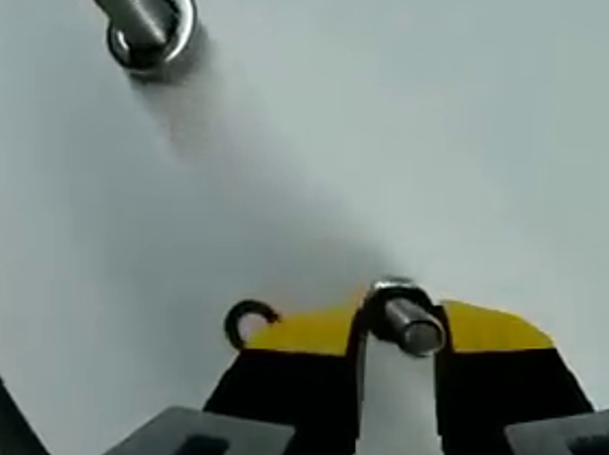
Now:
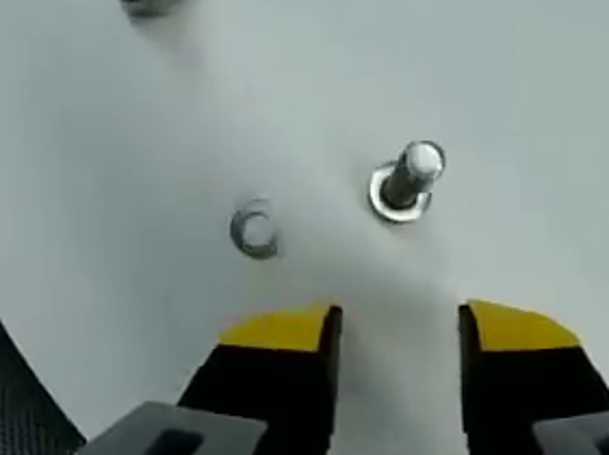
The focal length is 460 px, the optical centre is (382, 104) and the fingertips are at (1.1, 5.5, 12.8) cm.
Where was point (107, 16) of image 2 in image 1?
[108, 77]
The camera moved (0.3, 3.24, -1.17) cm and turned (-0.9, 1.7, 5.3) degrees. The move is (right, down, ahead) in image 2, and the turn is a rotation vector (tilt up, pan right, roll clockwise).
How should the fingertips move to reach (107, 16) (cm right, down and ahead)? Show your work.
Same point in image 1: (108, 77)
Lens distortion: too large to triangulate
Depth ~ 16.6 cm
Right of the camera ~ -11.6 cm
Down from the camera ~ -3.7 cm
Offset = (right, down, depth) - fingertips = (-11.6, -3.7, 16.6) - (1.1, 5.5, 12.8) = (-12.7, -9.2, 3.8) cm
If I closed now, would that point be between the fingertips? no
